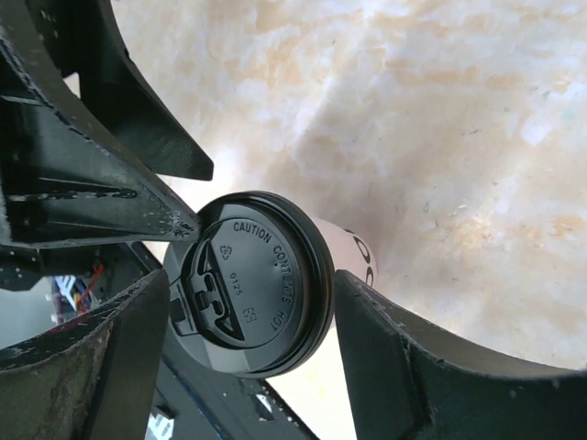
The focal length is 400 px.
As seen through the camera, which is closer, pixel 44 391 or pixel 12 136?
pixel 44 391

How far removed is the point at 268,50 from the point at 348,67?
77mm

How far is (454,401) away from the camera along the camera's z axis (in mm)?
61

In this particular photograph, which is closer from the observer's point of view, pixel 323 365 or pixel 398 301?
pixel 398 301

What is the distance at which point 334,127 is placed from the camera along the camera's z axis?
29.4cm

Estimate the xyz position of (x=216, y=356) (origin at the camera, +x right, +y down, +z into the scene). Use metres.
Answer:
(-0.035, 0.061, 0.175)

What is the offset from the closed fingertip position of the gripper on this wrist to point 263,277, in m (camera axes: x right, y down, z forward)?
(0.003, 0.003, 0.020)

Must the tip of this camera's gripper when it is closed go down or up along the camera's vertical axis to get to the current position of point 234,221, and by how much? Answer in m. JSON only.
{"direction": "up", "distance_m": 0.021}

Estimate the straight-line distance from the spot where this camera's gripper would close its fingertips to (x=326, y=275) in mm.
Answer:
35

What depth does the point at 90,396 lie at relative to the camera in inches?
2.94

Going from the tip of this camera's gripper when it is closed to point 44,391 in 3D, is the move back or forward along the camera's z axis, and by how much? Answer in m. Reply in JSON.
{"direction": "back", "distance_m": 0.090}

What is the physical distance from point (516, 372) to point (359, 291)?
60 millimetres

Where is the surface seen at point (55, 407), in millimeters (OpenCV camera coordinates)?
(-39, 31, 61)

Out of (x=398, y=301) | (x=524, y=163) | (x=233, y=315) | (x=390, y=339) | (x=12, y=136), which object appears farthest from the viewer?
(x=398, y=301)

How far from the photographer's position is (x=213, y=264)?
0.587 feet

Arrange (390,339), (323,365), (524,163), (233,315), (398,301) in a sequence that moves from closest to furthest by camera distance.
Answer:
(390,339), (233,315), (524,163), (398,301), (323,365)

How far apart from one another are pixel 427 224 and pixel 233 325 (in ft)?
0.48

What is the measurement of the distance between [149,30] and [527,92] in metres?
0.35

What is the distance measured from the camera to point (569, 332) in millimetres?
220

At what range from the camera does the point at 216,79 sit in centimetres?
35.3

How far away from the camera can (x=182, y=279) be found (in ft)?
0.60

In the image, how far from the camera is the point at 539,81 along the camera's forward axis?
0.23 m

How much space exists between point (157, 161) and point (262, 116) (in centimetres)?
12.4

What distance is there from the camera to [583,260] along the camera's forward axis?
0.22 meters

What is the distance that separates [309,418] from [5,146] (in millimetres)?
261

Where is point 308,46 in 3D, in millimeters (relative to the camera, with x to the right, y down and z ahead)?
(11, -134, 308)

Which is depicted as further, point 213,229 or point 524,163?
point 524,163
